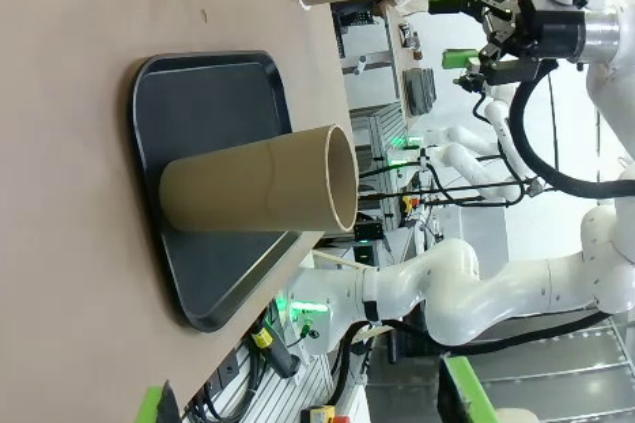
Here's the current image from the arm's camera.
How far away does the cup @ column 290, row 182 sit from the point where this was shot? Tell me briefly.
Looks like 365 mm.
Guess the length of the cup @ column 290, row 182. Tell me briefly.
I make the cup @ column 290, row 182 about 171 mm.
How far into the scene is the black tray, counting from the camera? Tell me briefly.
About 478 mm from the camera.
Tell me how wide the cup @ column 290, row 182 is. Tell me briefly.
That'd be about 71 mm.
